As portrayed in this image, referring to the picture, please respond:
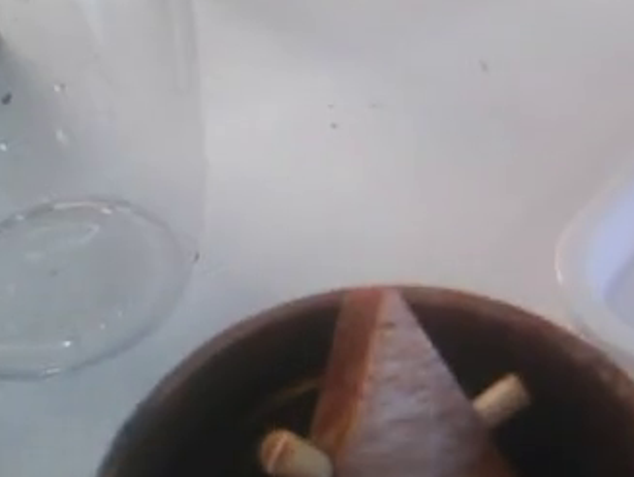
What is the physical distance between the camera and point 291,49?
0.987 feet

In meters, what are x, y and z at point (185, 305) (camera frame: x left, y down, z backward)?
(0.030, 0.015, -0.221)

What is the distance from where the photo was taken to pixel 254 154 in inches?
10.29

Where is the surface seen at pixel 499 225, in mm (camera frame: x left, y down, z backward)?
(-44, -3, -230)

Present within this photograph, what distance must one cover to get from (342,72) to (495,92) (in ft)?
0.155

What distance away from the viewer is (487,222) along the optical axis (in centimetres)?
23.1

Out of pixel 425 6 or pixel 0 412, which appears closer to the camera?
pixel 0 412

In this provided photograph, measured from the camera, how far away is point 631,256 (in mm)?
216

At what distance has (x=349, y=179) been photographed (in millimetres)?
249

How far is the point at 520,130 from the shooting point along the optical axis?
0.847 ft

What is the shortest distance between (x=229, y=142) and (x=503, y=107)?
0.254 feet

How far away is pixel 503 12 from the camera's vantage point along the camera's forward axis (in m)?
0.308

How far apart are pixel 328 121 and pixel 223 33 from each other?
6.2cm

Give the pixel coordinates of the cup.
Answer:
(625, 437)

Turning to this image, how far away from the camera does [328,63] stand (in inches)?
11.55

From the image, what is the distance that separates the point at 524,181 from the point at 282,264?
66 millimetres

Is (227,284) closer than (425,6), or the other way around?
(227,284)
